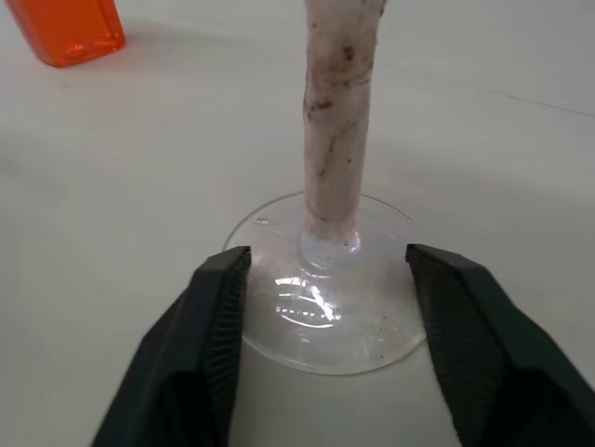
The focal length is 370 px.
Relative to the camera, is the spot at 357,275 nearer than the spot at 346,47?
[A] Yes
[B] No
[B]
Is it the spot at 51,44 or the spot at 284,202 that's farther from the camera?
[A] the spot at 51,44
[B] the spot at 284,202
[A]
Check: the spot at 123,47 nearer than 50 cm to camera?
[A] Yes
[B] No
[A]
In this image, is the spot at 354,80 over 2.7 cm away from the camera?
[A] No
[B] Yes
[B]
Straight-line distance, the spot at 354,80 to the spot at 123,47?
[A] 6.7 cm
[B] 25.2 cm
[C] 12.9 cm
[B]
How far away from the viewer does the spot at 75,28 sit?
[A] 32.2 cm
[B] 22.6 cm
[B]
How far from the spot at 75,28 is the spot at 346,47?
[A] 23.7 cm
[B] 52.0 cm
[A]
